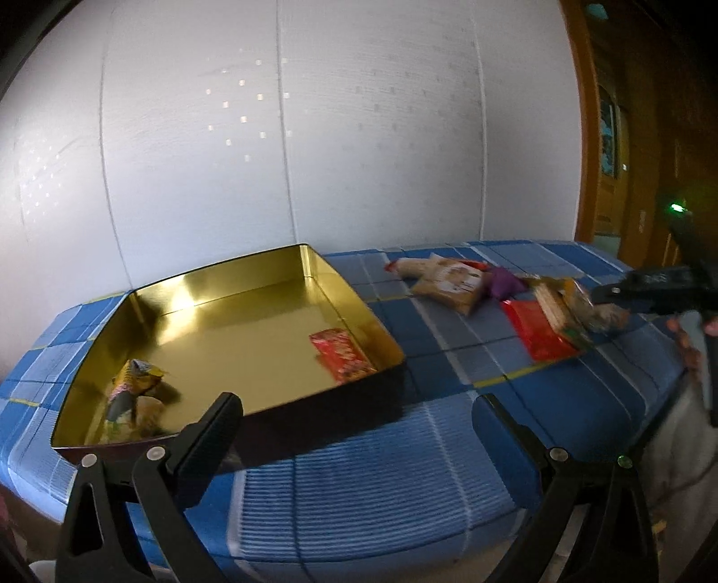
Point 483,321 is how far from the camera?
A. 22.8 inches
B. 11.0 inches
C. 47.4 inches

B

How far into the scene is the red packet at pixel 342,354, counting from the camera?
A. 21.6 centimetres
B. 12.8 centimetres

A

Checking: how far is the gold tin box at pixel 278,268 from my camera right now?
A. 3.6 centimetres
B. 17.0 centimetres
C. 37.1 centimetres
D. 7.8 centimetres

C

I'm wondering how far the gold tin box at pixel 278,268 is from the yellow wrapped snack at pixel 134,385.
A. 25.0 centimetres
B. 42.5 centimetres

A

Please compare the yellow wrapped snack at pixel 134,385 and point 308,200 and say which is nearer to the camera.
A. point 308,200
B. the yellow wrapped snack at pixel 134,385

B

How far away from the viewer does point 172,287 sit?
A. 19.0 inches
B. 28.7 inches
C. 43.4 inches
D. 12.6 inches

D

